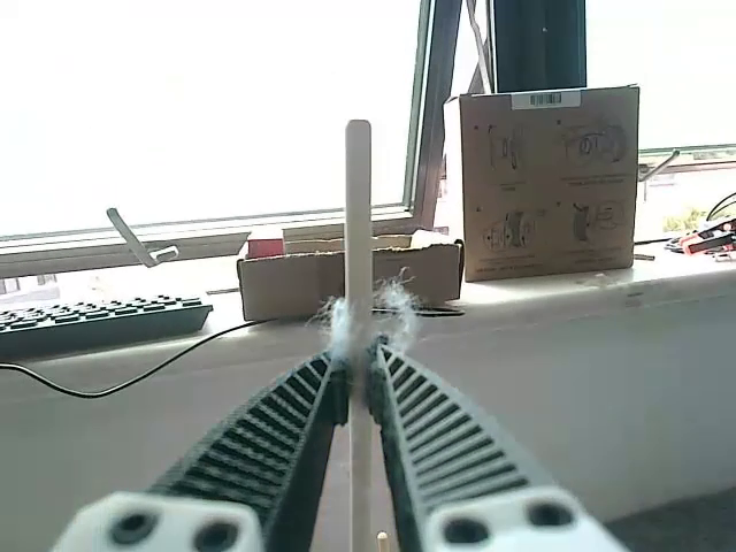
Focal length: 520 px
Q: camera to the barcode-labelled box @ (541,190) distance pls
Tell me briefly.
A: Seen from the camera, the barcode-labelled box @ (541,190) lies at a depth of 20.8 in.
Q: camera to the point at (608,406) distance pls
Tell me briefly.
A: Seen from the camera, the point at (608,406) lies at a depth of 21.0 in.
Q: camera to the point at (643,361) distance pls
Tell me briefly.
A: Seen from the camera, the point at (643,361) lies at a depth of 20.9 in.
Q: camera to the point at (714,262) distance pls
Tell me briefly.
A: Seen from the camera, the point at (714,262) lies at a depth of 21.9 in.
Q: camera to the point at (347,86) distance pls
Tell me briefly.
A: Seen from the camera, the point at (347,86) lies at a depth of 29.5 in.
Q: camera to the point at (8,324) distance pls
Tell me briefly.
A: Seen from the camera, the point at (8,324) lies at a depth of 14.9 in.
